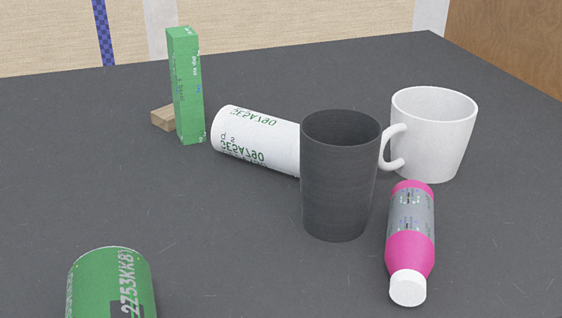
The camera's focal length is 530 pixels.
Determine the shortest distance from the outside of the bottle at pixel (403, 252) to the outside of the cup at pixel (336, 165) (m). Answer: About 0.019 m
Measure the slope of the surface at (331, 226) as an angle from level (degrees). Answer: About 86°
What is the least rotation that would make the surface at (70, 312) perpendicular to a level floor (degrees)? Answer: About 37°
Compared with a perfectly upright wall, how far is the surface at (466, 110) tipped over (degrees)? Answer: About 3°
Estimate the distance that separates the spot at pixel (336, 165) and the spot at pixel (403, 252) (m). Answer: About 0.096 m
